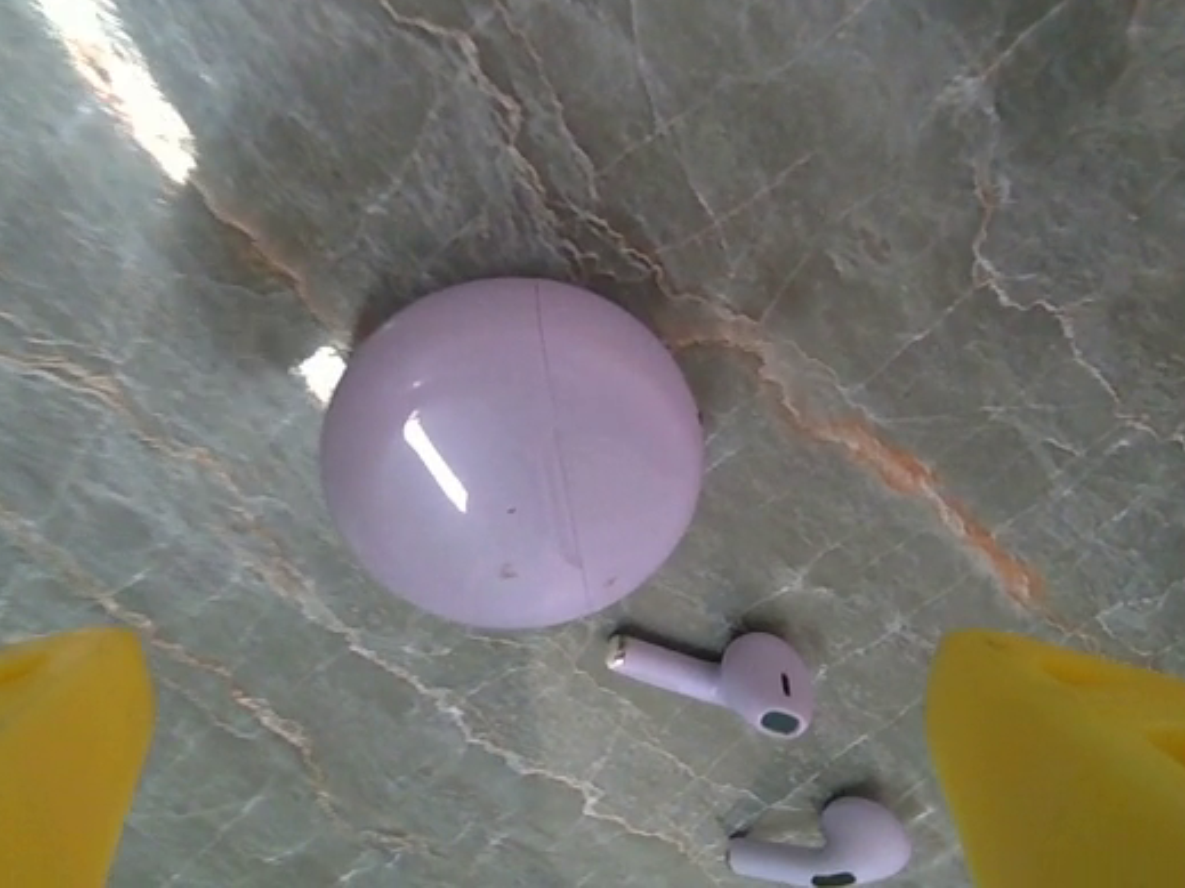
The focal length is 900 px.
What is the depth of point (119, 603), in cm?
14.0
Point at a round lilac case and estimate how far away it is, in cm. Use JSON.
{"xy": [514, 455], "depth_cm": 10.5}
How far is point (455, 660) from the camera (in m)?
0.148
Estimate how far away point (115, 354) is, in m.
0.121
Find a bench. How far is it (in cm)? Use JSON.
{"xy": [891, 135], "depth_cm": 11.1}
